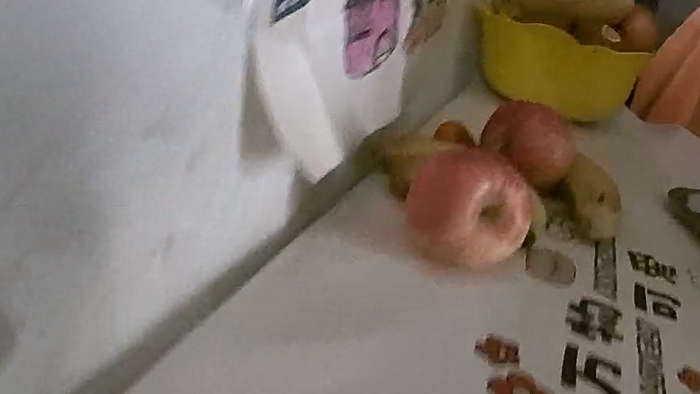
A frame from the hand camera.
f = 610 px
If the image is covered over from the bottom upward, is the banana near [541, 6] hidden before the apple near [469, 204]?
no
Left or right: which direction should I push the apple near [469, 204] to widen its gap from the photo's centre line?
right
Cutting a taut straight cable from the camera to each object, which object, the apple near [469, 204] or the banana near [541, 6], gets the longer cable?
the banana
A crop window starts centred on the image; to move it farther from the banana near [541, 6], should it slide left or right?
left
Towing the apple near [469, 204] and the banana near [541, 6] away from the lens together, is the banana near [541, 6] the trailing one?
no
